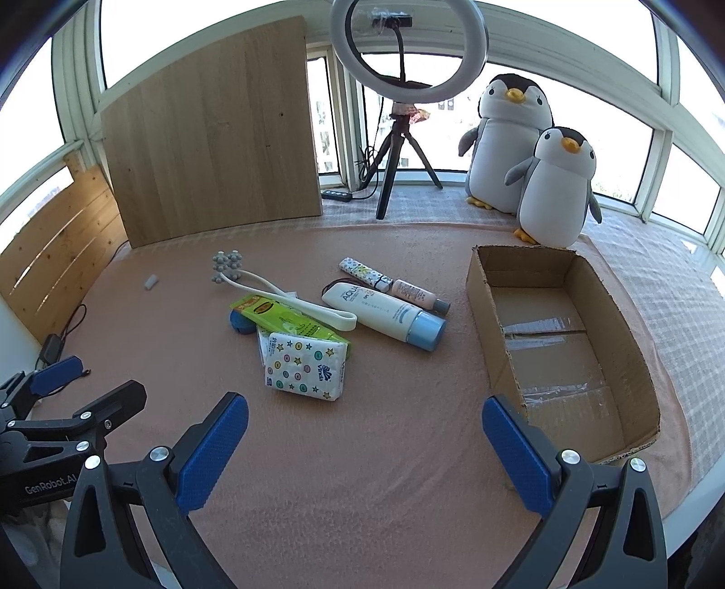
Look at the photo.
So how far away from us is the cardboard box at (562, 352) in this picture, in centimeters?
26.7 centimeters.
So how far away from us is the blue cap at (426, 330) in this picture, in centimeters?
28.0 centimeters.
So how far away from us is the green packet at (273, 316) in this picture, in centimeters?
31.1 centimeters.
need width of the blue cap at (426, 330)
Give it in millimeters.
33 millimeters.
